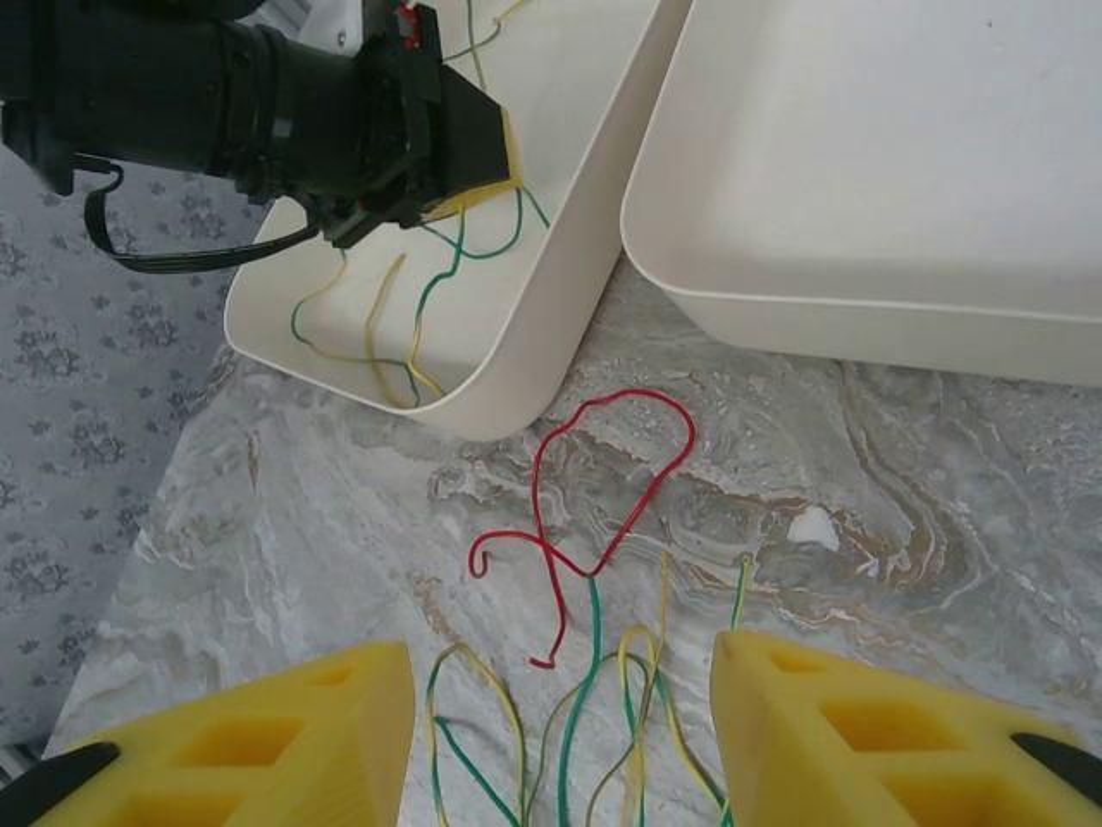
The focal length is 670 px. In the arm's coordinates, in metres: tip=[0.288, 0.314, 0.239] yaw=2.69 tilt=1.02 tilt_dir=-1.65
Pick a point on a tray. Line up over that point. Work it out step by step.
Tray: pixel (866, 180)
Where the gripper would land: (849, 721)
Error right in the picture ≈ 0.061 m
Error up in the picture ≈ 0.243 m
Picture right, in the arm's axes = (cos(yaw), sin(yaw)) = (cos(2.69), sin(2.69)) = (-0.900, 0.436)
Picture up, in the arm's axes = (-sin(yaw), cos(yaw)) = (-0.436, -0.900)
Move = error right × picture right + error up × picture up = 0.061 × (-0.900, 0.436) + 0.243 × (-0.436, -0.900) = (-0.161, -0.192) m
Goal = tip + move = (0.288, 0.314) + (-0.161, -0.192) = (0.127, 0.122) m
Distance to move = √((-0.161)² + (-0.192)²) = 0.251 m
Lined up before moving (within 0.02 m)? 0.251 ≥ 0.02, so no
